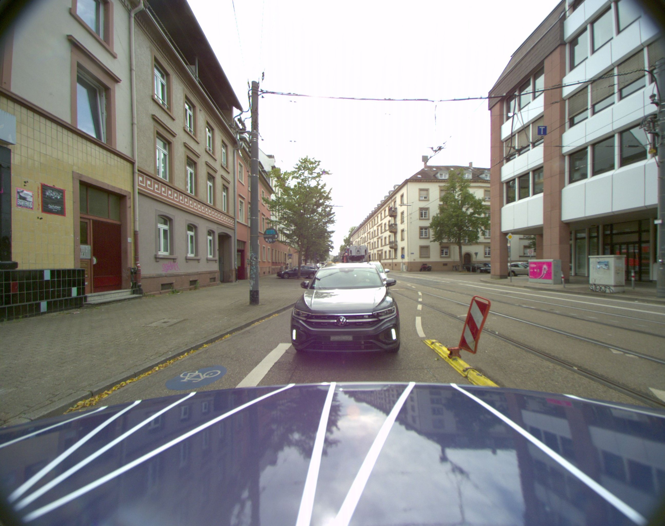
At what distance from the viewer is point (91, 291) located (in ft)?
24.1

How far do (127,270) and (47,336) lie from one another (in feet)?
13.5

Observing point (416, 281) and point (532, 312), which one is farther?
point (416, 281)

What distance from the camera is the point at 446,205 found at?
38758 mm

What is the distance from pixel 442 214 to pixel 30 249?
140 ft

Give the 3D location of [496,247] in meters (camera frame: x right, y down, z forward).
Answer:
(13.65, -1.53, 19.58)

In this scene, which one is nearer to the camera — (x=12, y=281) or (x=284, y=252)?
(x=12, y=281)

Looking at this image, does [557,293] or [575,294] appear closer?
[575,294]

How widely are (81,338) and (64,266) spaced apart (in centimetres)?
305

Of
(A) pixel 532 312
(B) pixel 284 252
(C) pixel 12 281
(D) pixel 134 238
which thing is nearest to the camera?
(C) pixel 12 281

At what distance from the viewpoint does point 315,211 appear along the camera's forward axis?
23.8 metres

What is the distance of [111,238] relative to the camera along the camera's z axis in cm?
801

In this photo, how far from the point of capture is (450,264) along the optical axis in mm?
38990

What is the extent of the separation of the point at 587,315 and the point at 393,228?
1527 inches

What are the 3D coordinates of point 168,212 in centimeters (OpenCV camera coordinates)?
(-759, -245, 1071)

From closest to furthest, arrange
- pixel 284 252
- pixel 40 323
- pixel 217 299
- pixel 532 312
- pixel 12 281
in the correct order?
pixel 12 281 → pixel 40 323 → pixel 532 312 → pixel 217 299 → pixel 284 252

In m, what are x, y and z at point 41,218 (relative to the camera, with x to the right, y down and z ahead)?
(-7.36, -1.17, 5.88)

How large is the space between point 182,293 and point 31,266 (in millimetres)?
5656

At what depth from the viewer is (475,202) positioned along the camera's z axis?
31446mm

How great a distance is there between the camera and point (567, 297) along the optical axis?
10.8 meters

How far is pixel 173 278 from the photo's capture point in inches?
429

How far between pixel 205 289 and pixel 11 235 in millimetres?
8753

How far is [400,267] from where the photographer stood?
43.7m
